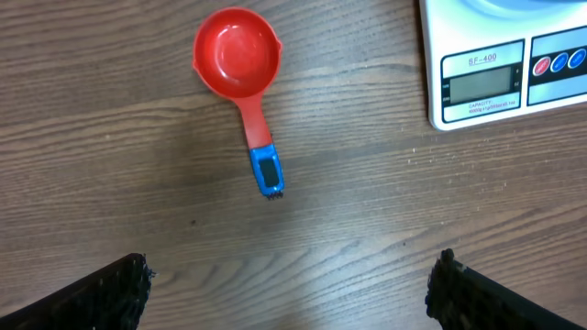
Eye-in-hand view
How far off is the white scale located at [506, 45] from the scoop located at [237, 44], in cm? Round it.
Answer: Around 21 cm, point to point.
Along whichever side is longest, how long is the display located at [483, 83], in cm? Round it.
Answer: Maybe 5 cm.
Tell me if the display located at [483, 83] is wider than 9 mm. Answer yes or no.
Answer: yes
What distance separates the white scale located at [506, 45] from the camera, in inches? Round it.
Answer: 9 in or so.
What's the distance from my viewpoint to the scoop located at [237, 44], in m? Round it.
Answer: Around 0.24 m.
